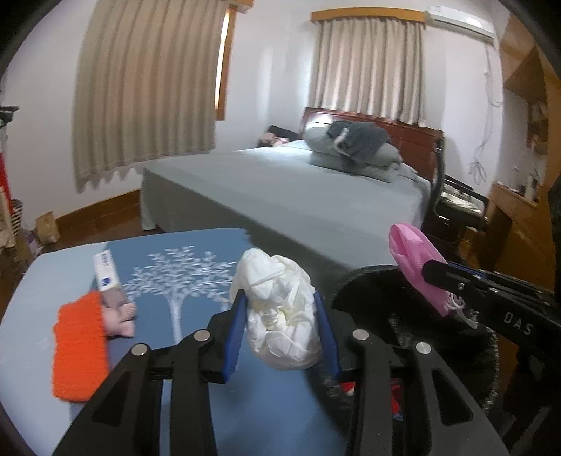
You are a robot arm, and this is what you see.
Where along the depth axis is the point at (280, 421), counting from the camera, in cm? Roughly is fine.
15 cm or so.
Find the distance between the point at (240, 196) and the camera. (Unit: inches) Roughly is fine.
It's 32 in away.
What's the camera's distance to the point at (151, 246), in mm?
Somewhere near 382 mm.
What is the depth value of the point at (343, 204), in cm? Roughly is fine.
It's roughly 79 cm from the lens.
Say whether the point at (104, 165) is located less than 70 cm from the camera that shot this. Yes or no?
No
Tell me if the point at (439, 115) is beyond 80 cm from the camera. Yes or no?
Yes
